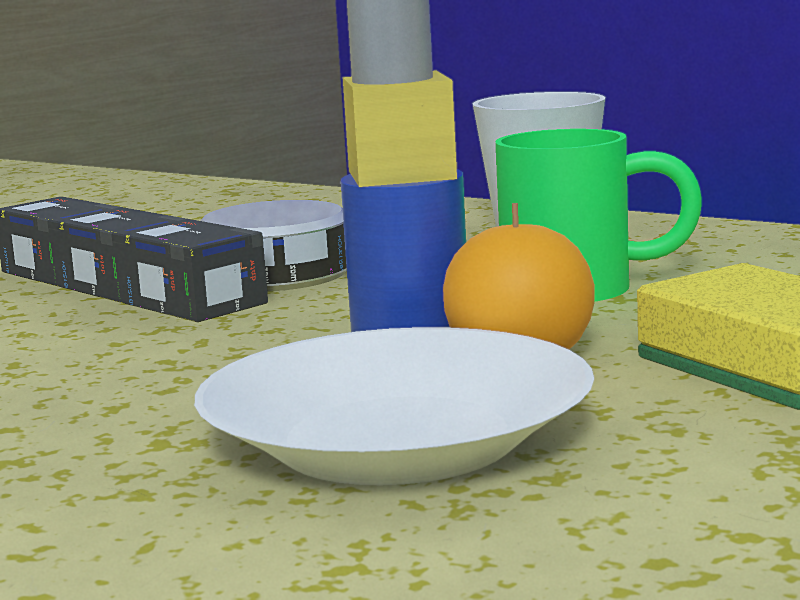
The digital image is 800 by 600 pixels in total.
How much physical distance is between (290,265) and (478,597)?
39.0 centimetres

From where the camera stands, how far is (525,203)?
2.451ft

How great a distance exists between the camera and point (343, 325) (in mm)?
739

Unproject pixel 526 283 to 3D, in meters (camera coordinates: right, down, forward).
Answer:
(0.052, -0.007, 0.624)

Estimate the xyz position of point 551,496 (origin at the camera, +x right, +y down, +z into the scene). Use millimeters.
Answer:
(51, 66, 512)

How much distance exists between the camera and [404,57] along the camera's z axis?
656 mm

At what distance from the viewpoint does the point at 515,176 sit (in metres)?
0.75

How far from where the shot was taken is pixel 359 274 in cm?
68.0

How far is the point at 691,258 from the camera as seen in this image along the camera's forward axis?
2.727ft

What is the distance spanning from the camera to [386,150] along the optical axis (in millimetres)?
663

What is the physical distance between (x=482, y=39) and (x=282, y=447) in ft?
12.86

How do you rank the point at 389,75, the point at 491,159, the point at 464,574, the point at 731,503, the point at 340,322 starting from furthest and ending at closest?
the point at 491,159, the point at 340,322, the point at 389,75, the point at 731,503, the point at 464,574

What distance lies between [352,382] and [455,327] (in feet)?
0.18

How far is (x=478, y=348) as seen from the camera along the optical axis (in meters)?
0.62

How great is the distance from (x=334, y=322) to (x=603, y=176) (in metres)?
0.15

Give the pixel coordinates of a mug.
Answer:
[589,196]

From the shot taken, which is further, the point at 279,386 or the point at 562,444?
the point at 279,386

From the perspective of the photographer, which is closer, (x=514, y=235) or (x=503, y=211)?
(x=514, y=235)

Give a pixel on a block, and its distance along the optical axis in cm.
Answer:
(400, 131), 66.2 cm
